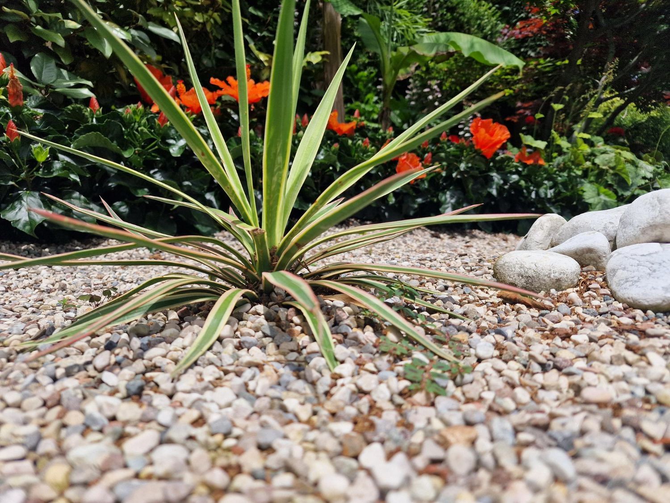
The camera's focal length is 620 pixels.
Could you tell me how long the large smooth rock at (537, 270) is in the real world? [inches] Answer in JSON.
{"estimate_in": 5.7}
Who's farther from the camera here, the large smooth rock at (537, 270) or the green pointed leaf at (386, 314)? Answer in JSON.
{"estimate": "large smooth rock"}
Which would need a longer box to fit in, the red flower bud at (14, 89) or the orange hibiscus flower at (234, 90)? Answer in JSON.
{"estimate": "orange hibiscus flower"}
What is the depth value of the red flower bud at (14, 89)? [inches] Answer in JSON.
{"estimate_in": 48.8}
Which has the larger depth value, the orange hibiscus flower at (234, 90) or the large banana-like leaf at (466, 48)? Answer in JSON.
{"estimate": "large banana-like leaf"}
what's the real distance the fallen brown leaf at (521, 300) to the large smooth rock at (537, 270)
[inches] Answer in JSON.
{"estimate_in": 3.5}
